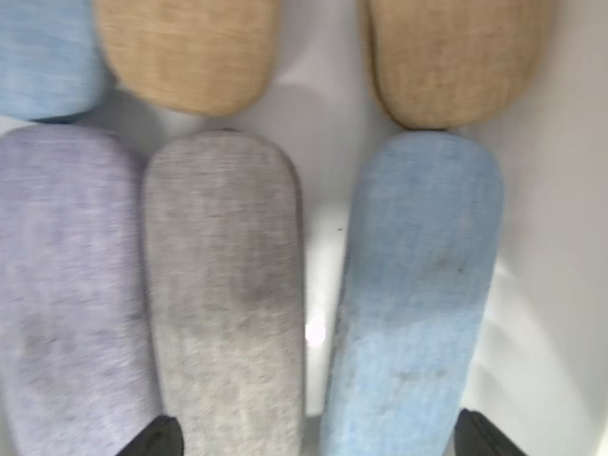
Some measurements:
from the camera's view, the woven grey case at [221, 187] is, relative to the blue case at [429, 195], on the left.
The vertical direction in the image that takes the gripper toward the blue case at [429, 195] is up.
